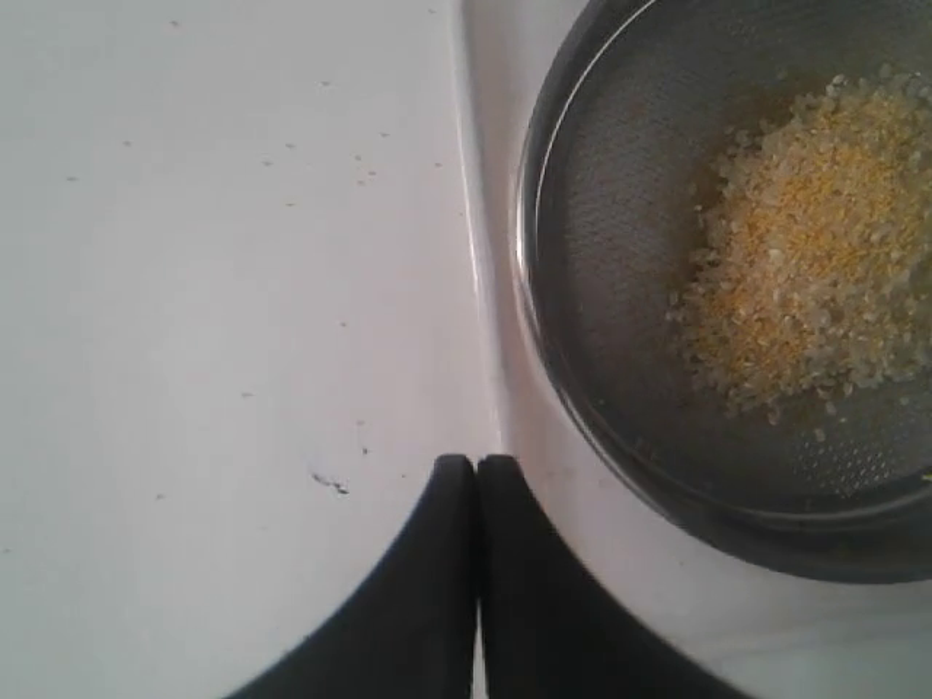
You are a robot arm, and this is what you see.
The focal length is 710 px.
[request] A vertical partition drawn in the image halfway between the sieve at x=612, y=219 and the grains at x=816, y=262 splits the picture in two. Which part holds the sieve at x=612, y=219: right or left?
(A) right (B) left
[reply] (B)
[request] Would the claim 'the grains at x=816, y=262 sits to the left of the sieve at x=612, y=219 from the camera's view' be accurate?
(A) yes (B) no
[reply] (B)
